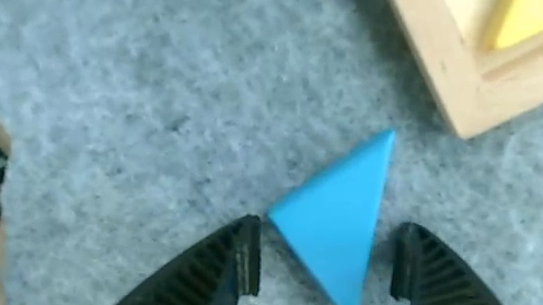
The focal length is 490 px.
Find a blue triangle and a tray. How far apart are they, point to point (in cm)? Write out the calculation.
Blue triangle: pixel (336, 219), depth ≈ 11.1 cm
Tray: pixel (428, 19), depth ≈ 10.0 cm
Difference in the image plane ≈ 4.6 cm
Depth difference = 11.1 - 10.0 = 1.1 cm
Distance = sqrt(difference in the image plane^2 + depth difference^2) = sqrt(4.6^2 + 1.1^2) = 4.7 cm
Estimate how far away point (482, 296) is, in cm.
9.2
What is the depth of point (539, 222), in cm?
11.5
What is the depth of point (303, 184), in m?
0.12
